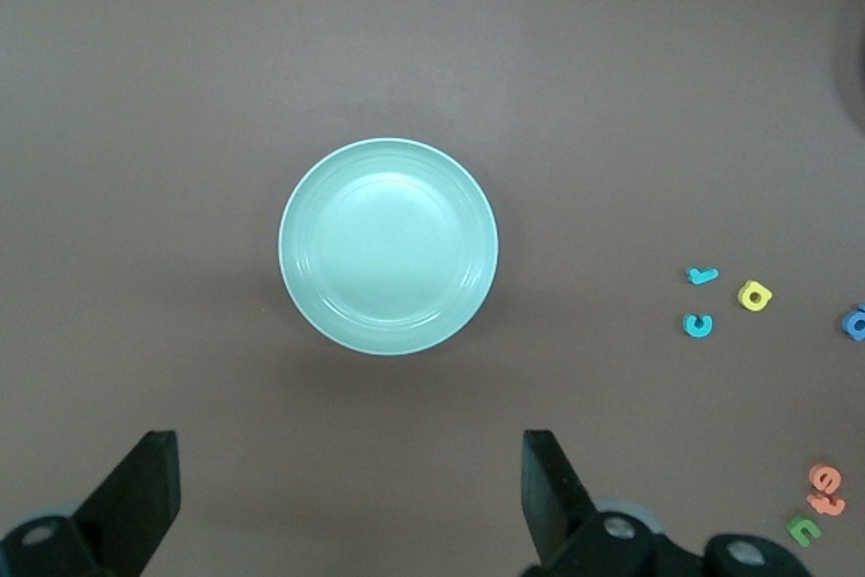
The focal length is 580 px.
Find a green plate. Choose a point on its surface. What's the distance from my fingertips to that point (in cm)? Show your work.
Where the fingertips would meet: at (352, 443), depth ≈ 16.4 cm
Green plate: at (389, 235), depth ≈ 54.3 cm
Ahead = object depth - fingertip depth = 54.3 - 16.4 = 37.9 cm
Right of the fingertips ≈ 1.1 cm
Down from the fingertips ≈ -5.1 cm
Total distance = √(ahead² + right² + down²) = √(37.9² + 1.1² + (-5.1)²) = 38.3 cm
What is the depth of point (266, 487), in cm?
57.3
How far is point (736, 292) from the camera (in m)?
0.548
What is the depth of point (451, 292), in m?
0.541
